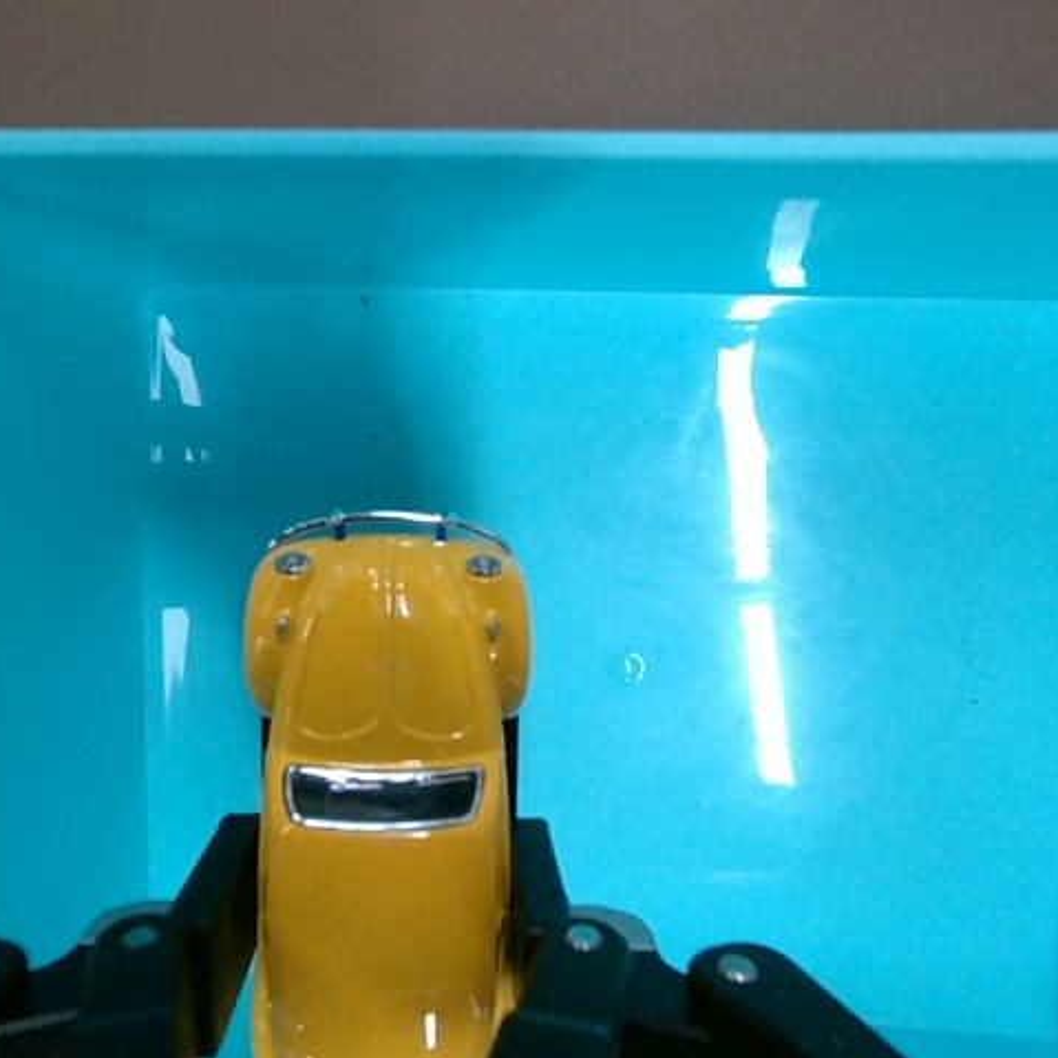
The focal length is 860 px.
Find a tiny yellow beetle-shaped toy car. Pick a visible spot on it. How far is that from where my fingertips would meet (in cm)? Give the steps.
Where the fingertips would meet: pixel (383, 863), depth ≈ 16.4 cm
Tiny yellow beetle-shaped toy car: pixel (381, 807), depth ≈ 13.2 cm
Ahead = object depth − fingertip depth = 13.2 − 16.4 = -3.2 cm
Right of the fingertips ≈ 0.2 cm
Down from the fingertips ≈ -2.1 cm
Distance = √(ahead² + right² + down²) = √((-3.2)² + 0.2² + (-2.1)²) = 3.8 cm
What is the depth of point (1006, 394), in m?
0.231
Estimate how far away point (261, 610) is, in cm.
14.9
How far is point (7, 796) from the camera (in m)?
0.203
